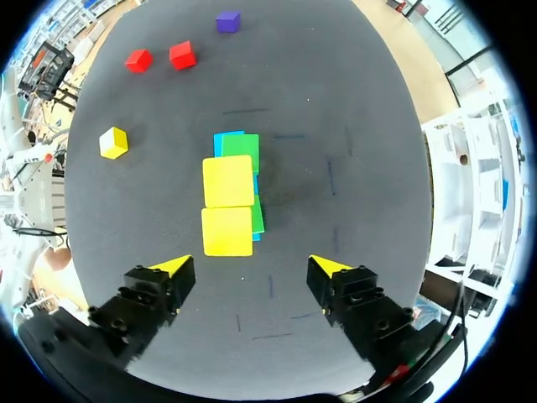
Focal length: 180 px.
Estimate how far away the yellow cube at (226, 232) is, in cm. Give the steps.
Actual size ≈ 3.0 cm
Opposite edges: (202, 233), (251, 231)
Size in the image = √((251 - 202)² + (233 - 231)²) = 49 px
Depth = focal length × actual size / size in the image = 180 × 3.0 / 49 = 11.0 cm
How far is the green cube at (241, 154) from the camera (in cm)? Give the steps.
Actual size ≈ 2.8 cm
Opposite edges: (222, 154), (258, 154)
Size in the image = 258 - 222 = 36 px
Depth = focal length × actual size / size in the image = 180 × 2.8 / 36 = 14.0 cm
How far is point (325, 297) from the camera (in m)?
0.076
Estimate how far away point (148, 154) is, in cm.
19.1
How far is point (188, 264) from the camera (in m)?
0.098
